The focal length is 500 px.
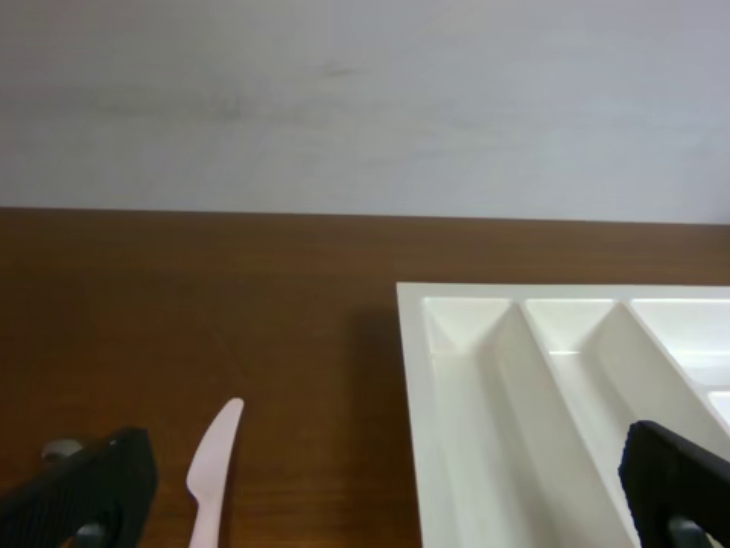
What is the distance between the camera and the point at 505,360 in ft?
1.194

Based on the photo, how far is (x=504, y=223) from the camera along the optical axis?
23.68 inches

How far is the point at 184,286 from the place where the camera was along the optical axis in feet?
1.517

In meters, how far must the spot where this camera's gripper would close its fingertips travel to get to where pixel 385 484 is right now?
0.204

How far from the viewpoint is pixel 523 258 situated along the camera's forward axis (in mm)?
522

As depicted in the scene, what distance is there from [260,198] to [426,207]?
8.00 inches

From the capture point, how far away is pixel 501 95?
1.806 ft

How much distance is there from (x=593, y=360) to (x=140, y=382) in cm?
33.5

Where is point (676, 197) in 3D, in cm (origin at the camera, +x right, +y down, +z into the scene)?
(39.6, -9.8, 60.3)

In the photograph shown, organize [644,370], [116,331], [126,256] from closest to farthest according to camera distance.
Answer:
[644,370] < [116,331] < [126,256]

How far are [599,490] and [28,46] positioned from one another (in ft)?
2.141

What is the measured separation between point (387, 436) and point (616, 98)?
1.558ft

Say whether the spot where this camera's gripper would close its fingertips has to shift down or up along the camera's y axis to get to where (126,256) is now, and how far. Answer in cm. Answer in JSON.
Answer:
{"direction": "up", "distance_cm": 5.2}

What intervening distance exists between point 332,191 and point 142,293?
9.87 inches

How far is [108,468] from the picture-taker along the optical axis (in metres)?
0.083

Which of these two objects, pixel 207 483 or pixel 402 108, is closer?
pixel 207 483

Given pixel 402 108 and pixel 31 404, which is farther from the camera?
pixel 402 108

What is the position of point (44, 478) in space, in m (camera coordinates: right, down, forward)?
(-0.046, 0.030, 0.073)

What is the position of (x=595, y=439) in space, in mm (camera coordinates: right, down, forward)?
(150, 108, 312)

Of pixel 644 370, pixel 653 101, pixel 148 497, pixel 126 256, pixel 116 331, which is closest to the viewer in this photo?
pixel 148 497

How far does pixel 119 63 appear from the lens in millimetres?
540

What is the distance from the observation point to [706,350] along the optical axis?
1.265 ft

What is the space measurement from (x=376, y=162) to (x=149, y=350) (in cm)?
33.1

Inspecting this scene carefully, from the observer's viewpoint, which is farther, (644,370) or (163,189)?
(163,189)

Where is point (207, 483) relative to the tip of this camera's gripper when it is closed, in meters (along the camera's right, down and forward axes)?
(-0.092, 0.082, 0.183)

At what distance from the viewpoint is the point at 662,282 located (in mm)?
481

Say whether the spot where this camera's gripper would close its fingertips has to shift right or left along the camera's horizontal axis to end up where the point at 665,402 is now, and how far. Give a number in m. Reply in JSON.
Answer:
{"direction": "right", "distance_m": 0.187}
